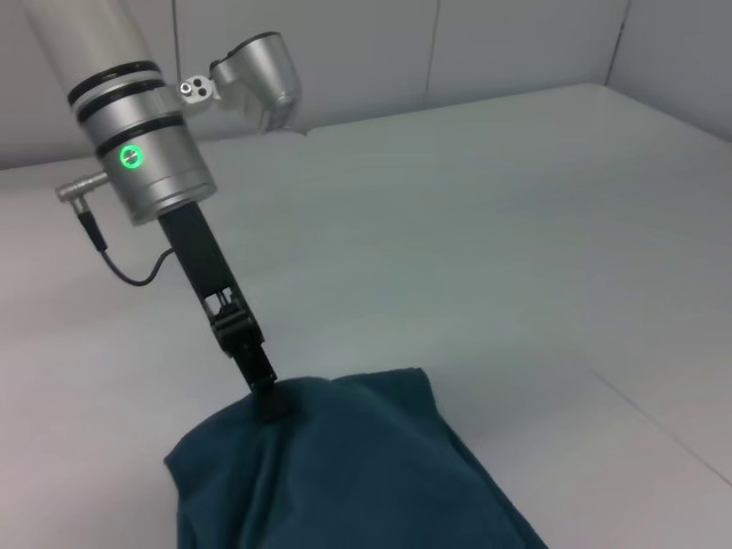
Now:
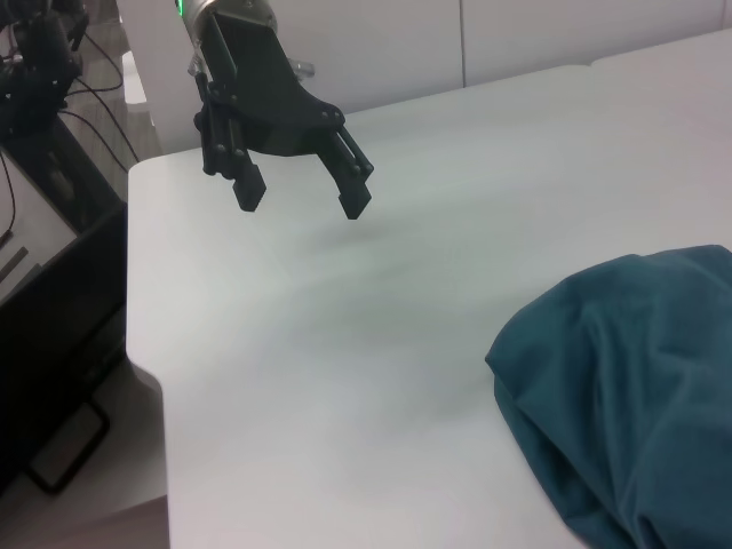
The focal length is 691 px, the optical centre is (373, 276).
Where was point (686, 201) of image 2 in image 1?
[367, 298]
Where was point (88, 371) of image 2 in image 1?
out of view
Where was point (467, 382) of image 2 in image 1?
[138, 508]
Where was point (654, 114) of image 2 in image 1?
[355, 198]
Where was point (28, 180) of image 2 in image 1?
out of view
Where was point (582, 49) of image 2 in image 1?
[302, 117]
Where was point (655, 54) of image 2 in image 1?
[366, 129]
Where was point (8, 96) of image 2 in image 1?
out of view
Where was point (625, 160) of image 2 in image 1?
[323, 247]
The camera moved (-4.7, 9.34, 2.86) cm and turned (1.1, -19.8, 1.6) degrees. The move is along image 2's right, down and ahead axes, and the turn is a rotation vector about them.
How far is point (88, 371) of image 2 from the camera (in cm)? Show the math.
Same point in image 1: out of view, so can't triangulate
Estimated depth ≈ 75.6 cm
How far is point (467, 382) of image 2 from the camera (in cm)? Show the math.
Same point in image 1: (138, 508)
Lens distortion: small
With the camera's turn undone = (138, 508) rotated by (-1.1, 19.8, -1.6) degrees = (391, 513)
Parallax in y = 513 - 382 = 131 px
Pixels from centre = 513 - 276 = 237 px
Depth = (focal length × move down - pixels from centre × move ahead) / parallax = (691 × 9.34 - 237 × 2.86) / 131 = (6453.94 - 677.82) / 131 = 5776.12 / 131 = 44.1 cm
